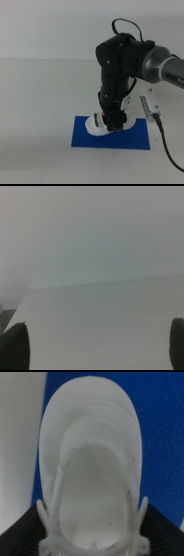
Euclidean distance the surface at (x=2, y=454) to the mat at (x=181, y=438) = 10.7 centimetres
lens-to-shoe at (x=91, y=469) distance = 13.5 centimetres
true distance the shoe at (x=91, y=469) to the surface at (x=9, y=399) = 6.2 centimetres
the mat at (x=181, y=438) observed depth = 13.3 centimetres
